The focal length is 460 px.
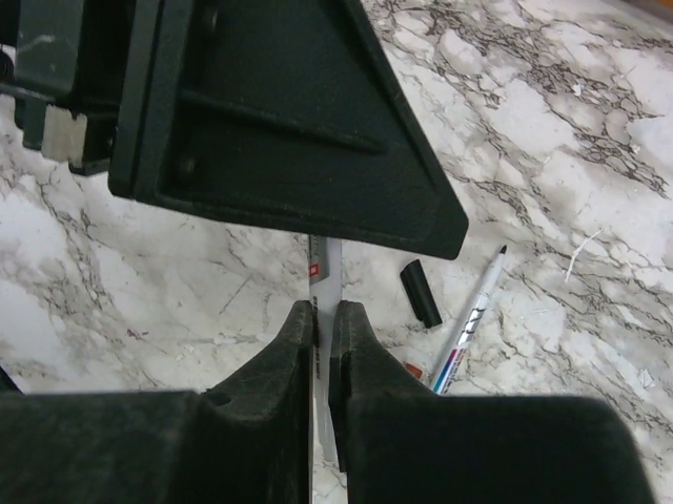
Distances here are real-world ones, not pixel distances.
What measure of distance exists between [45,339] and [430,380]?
24.6 cm

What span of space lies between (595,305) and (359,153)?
23.1cm

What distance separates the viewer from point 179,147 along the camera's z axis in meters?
0.097

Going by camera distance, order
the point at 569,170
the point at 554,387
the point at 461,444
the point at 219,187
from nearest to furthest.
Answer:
the point at 461,444 < the point at 219,187 < the point at 554,387 < the point at 569,170

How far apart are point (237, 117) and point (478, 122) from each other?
0.243 m

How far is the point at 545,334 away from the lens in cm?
27.1

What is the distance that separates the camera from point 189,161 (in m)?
0.100

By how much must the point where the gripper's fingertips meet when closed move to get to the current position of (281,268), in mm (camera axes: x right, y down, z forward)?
(-33, -9, 145)

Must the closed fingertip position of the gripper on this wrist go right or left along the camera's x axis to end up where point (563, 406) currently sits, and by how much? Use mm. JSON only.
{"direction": "right", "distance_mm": 19}

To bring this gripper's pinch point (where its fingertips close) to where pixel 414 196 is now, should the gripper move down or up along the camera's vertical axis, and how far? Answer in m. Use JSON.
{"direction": "up", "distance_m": 0.033}

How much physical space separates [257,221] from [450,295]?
0.202 metres

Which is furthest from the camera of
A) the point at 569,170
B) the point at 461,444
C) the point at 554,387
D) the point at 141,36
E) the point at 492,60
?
the point at 492,60

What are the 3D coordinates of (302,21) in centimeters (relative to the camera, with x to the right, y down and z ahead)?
(-0.7, -5.0, 9.9)

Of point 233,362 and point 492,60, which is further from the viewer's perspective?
point 492,60

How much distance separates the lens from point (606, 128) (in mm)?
297

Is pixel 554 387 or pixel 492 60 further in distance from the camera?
pixel 492 60

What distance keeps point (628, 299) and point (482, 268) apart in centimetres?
9.0

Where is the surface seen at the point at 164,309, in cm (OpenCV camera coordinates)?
(-11.0, 3.7, 29.5)

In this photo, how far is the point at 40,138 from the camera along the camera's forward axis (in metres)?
0.085

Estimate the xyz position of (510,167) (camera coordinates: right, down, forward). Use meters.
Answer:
(0.115, -0.056, 0.296)

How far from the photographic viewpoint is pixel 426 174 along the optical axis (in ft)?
0.379

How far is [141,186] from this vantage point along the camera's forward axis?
0.090m

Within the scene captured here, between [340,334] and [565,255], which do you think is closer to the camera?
[340,334]

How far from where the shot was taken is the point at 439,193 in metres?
0.118

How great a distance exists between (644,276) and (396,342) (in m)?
0.159

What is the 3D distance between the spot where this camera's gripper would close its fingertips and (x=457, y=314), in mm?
152

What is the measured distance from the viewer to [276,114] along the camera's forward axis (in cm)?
10.0
